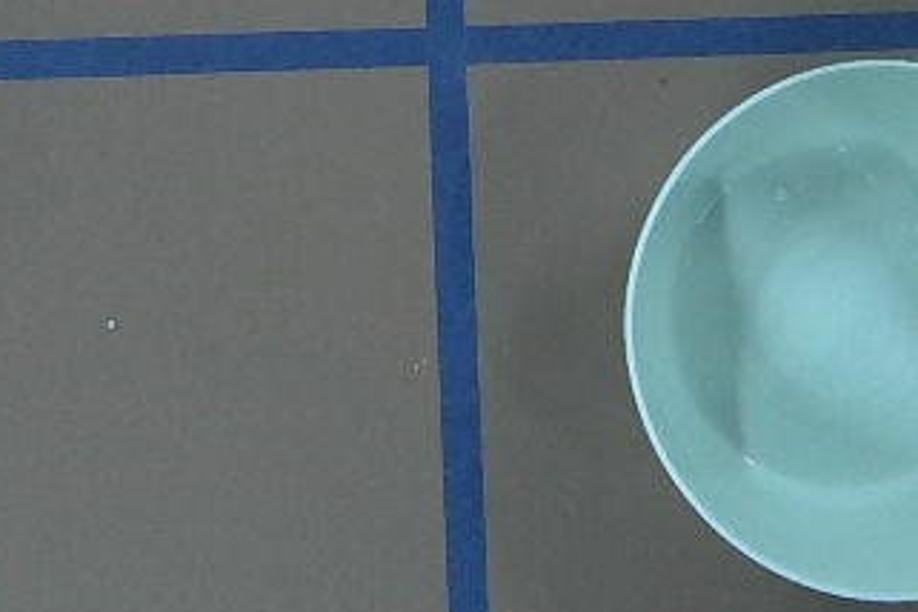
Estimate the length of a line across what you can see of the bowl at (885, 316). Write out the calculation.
Actual size ≈ 12.3 cm
Edges: (886, 61), (886, 599)
Size in the image = 599 - 61 = 538 px
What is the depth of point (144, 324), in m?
0.33
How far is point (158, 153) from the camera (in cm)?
33.6
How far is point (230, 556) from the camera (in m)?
0.33
